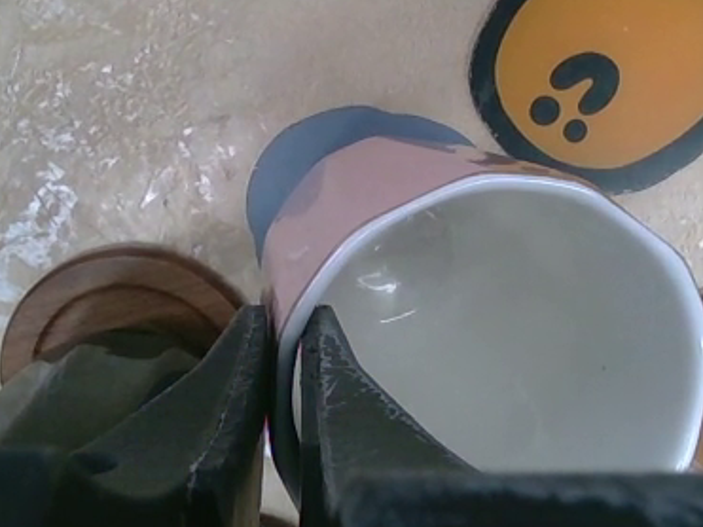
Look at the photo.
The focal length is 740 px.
Let me know the depth of the spot at column 652, row 491. Round it.
around 0.03 metres

What's the camera's distance to the spot at column 459, row 427? Round it.
around 0.19 metres

Find the distance between the spot at column 654, row 340 and the camera. Round it.
around 0.16 metres

